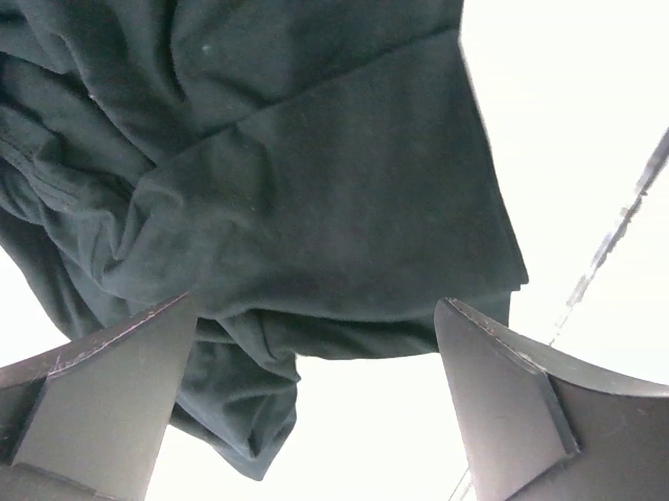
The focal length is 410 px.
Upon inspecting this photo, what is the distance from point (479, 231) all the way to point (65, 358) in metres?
0.158

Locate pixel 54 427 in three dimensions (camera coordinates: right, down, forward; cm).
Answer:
(-5.0, 3.1, 7.4)

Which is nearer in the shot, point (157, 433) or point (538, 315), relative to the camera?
point (157, 433)

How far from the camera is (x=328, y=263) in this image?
200mm

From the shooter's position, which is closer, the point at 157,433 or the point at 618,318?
the point at 157,433

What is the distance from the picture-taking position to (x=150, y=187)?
0.182m

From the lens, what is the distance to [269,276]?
0.204m

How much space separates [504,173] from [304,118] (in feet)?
0.280

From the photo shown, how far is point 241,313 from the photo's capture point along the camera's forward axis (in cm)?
21.2

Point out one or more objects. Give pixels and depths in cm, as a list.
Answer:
- black shirt (314, 188): 18.4 cm

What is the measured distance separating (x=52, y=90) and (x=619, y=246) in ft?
0.854

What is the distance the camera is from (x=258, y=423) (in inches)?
9.81

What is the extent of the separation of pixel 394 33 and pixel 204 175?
98mm

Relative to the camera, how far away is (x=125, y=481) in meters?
0.100

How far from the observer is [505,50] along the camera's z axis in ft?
0.464

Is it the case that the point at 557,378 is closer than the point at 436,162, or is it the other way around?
the point at 557,378

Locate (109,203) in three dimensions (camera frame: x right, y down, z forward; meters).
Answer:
(-0.105, -0.026, 0.193)

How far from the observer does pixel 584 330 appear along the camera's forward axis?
0.673 ft
